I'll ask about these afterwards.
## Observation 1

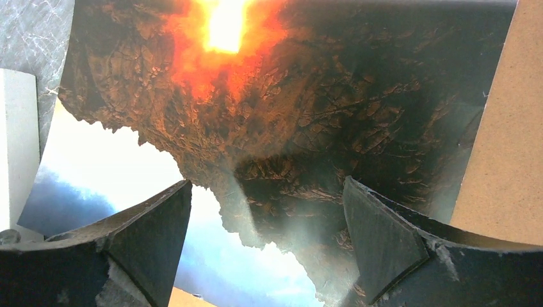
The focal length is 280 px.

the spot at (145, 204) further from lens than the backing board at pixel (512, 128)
No

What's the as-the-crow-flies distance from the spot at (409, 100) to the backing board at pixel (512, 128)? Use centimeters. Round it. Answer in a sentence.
The vector from the spot at (409, 100) to the backing board at pixel (512, 128) has a length of 5 cm.

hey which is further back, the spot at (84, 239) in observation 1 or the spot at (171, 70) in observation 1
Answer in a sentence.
Of the spot at (84, 239) in observation 1 and the spot at (171, 70) in observation 1, the more remote from the camera is the spot at (171, 70) in observation 1.

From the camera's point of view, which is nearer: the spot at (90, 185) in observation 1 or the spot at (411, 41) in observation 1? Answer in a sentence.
Between the spot at (90, 185) in observation 1 and the spot at (411, 41) in observation 1, the one that comes first in depth is the spot at (411, 41) in observation 1.

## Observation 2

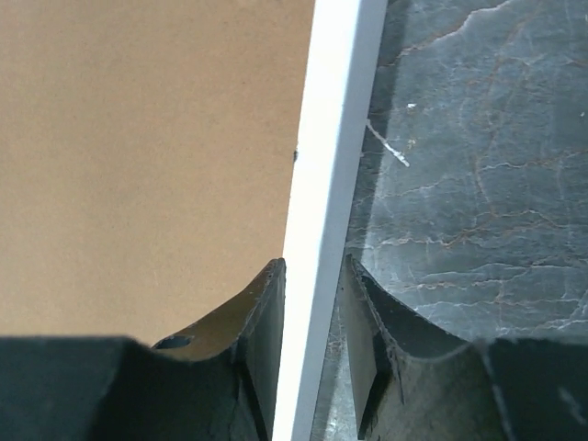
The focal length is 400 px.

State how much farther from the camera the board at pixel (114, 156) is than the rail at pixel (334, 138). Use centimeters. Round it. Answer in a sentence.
Relative to the camera, the board at pixel (114, 156) is deeper than the rail at pixel (334, 138) by 8 cm.

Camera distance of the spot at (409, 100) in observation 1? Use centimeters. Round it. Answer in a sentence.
The photo places the spot at (409, 100) in observation 1 at a depth of 14 cm.

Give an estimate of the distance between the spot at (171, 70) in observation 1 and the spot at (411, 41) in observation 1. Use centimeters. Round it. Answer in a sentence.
The direct distance between the spot at (171, 70) in observation 1 and the spot at (411, 41) in observation 1 works out to 15 cm.

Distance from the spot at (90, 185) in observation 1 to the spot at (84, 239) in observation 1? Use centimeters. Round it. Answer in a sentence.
Measured point to point, the spot at (84, 239) in observation 1 and the spot at (90, 185) in observation 1 are 19 cm apart.

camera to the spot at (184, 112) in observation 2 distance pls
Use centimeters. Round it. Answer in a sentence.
The camera sees the spot at (184, 112) in observation 2 at a depth of 20 cm.

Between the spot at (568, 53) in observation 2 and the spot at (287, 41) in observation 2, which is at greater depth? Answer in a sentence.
Depth comparison of the spot at (568, 53) in observation 2 and the spot at (287, 41) in observation 2: the farther is the spot at (287, 41) in observation 2.

